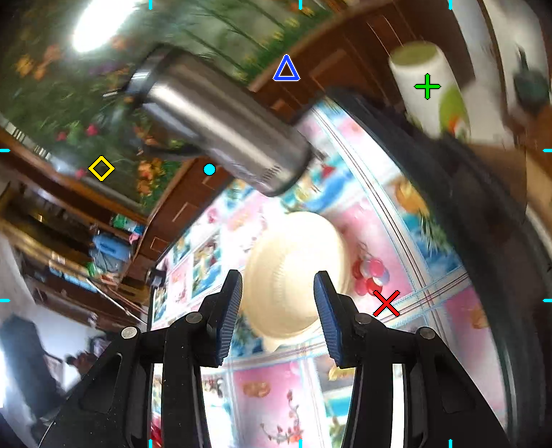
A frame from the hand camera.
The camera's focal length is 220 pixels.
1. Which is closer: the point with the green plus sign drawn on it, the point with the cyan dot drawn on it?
The point with the green plus sign drawn on it.
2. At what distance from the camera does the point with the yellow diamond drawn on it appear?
Roughly 106.6 centimeters.
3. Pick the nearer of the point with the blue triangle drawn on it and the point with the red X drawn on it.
The point with the red X drawn on it.
